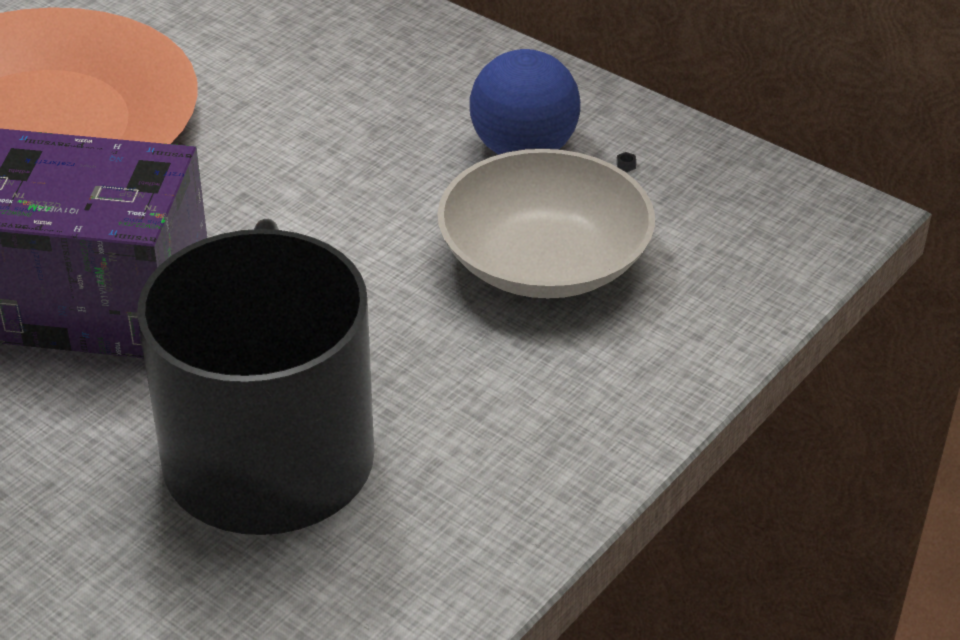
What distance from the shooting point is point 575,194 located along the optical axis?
2.953 feet

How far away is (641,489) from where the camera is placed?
0.77m

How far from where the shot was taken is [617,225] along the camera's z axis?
884mm

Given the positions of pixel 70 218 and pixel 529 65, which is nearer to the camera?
pixel 70 218

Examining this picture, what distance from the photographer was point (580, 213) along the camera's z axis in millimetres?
897

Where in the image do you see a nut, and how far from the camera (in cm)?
(626, 161), 93.9 cm

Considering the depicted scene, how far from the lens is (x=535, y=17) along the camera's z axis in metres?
1.11

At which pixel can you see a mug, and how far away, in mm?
(268, 423), 707 mm

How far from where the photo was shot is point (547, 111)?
902mm

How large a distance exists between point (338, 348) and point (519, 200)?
221 mm

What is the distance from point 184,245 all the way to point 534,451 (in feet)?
0.61

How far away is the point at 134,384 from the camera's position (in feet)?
2.67

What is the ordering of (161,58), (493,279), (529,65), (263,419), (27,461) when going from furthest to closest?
1. (161,58)
2. (529,65)
3. (493,279)
4. (27,461)
5. (263,419)

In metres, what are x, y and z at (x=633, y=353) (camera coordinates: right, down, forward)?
(0.070, 0.015, 0.833)

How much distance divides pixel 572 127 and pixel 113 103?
247 millimetres

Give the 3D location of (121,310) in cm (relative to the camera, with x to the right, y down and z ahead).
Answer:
(-15.9, -0.4, 80.8)

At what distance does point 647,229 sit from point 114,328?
0.25m

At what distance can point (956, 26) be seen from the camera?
919 millimetres

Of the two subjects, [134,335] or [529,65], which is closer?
[134,335]
